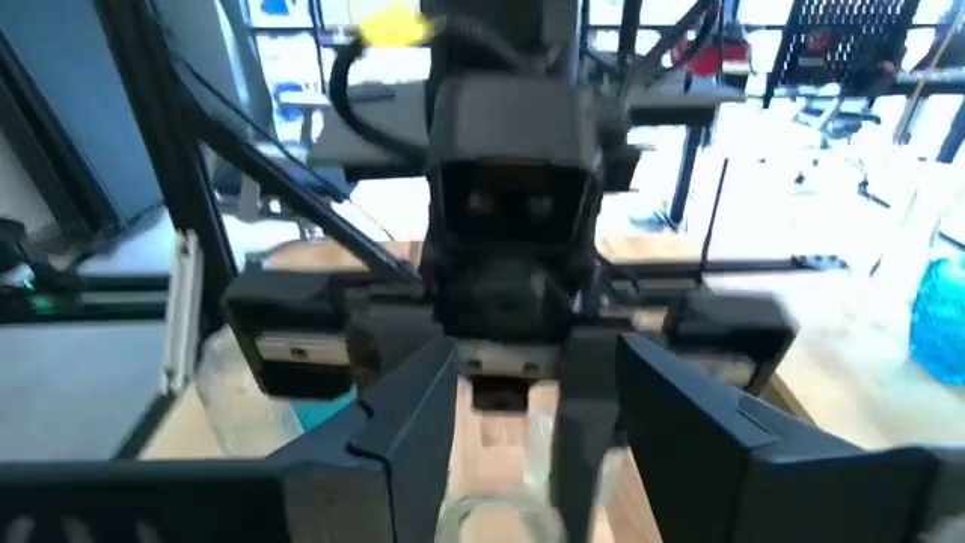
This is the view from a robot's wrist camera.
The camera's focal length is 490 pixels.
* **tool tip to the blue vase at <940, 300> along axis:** 25.6 centimetres.
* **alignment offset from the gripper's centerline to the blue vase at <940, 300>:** 34.4 centimetres right, 10.0 centimetres down.
